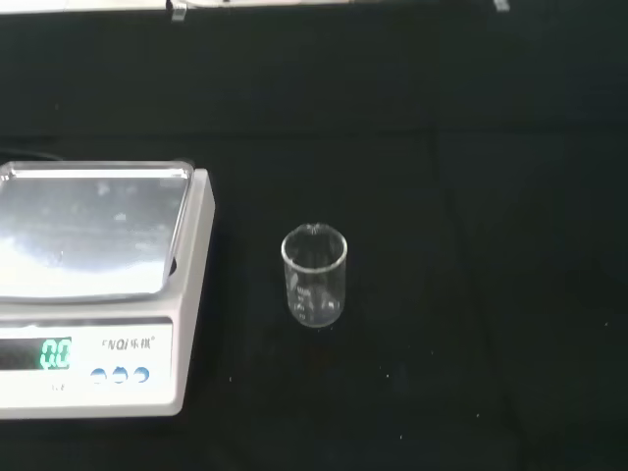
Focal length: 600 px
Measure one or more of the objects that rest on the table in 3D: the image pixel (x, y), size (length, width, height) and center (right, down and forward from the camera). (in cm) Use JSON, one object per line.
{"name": "clear glass beaker", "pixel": [314, 255], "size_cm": [5.6, 5.2, 7.5], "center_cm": [0.1, 3.5, 50.6]}

